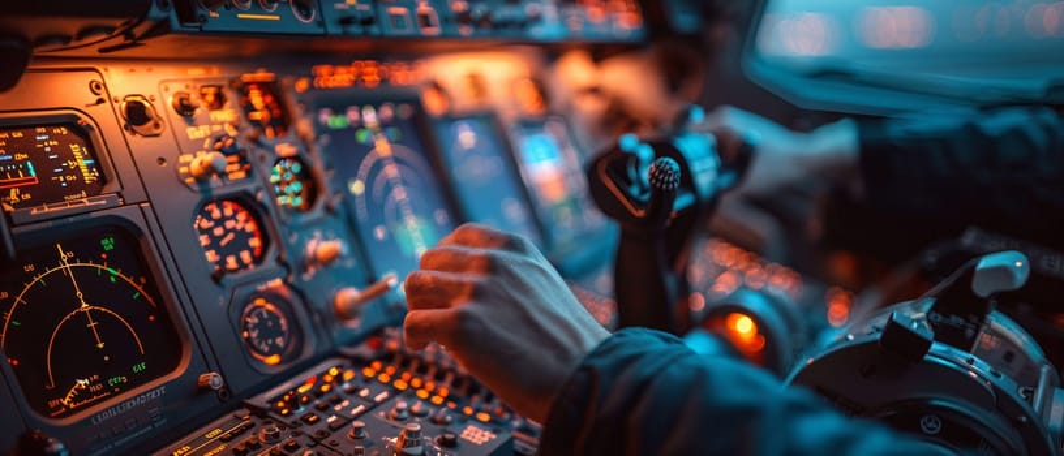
[request] Measure the rotary knob @ (x=360, y=297) for me, longest side. Use a full sentence.
[reply] The overall length of the rotary knob @ (x=360, y=297) works out to 2.4 inches.
[request] What's the actual width across the rotary knob @ (x=360, y=297)? Use a full sentence.
[reply] To fit around the rotary knob @ (x=360, y=297), the fingers should spread 0.9 inches.
[request] Quick check: width of the round dial @ (x=230, y=235)? Use a full sentence.
[reply] To fit around the round dial @ (x=230, y=235), the fingers should spread 2.4 inches.
